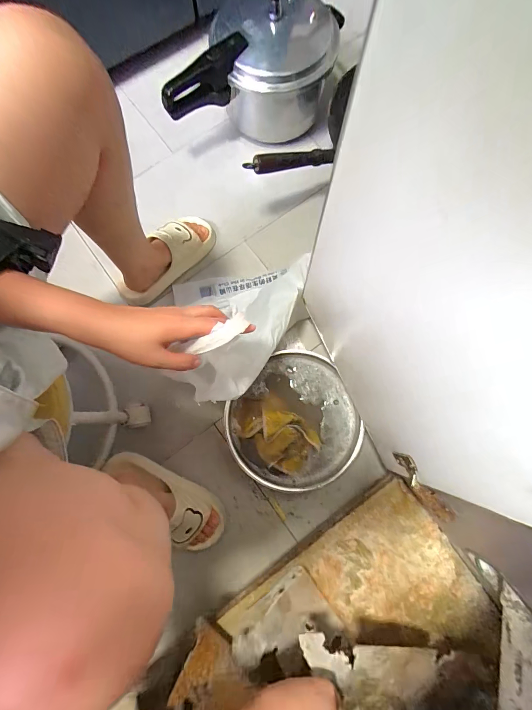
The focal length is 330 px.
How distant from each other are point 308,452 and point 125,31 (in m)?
0.686

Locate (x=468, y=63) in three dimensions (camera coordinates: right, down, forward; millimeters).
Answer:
(154, -222, 251)

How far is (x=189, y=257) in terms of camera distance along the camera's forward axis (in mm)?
696

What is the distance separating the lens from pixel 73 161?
436 millimetres

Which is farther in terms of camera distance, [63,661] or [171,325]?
[171,325]

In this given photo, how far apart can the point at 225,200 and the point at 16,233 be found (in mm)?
553

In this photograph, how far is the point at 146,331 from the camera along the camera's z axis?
1.059 feet

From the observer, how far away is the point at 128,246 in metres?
0.606

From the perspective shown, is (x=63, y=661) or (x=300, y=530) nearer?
(x=63, y=661)

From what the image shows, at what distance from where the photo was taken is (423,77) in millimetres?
253

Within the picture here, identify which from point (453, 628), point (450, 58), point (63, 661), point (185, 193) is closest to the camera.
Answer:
point (63, 661)

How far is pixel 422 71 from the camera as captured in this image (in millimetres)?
246

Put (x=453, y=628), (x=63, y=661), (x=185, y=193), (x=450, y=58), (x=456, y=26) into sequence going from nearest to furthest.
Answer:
(x=63, y=661)
(x=456, y=26)
(x=450, y=58)
(x=453, y=628)
(x=185, y=193)

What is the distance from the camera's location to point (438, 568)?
0.520 m

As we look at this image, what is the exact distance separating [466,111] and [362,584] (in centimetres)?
61.7

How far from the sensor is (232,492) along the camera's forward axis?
0.643 m

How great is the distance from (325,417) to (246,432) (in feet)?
0.500

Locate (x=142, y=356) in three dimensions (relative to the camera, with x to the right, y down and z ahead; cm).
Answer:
(-12.4, 0.2, 33.0)

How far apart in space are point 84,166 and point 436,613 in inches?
32.32

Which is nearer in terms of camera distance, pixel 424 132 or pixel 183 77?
pixel 424 132

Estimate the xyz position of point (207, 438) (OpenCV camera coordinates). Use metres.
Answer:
(-0.119, 0.169, 0.667)

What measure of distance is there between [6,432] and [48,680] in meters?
0.178

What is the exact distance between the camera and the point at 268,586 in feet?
1.659
